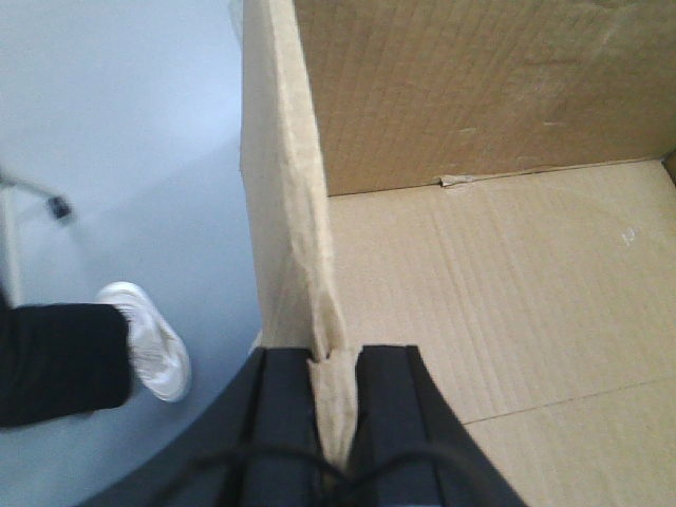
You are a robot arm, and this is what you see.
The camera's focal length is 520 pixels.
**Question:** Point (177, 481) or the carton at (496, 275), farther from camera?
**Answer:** The carton at (496, 275), by depth.

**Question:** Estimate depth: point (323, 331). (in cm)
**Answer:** 10.0 cm or so.

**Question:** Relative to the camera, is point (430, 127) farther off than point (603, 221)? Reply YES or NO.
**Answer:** NO

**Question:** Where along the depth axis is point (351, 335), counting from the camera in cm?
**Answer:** Maybe 30.9 cm.

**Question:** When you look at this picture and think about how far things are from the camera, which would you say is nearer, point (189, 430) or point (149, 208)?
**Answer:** Point (189, 430), it seems.

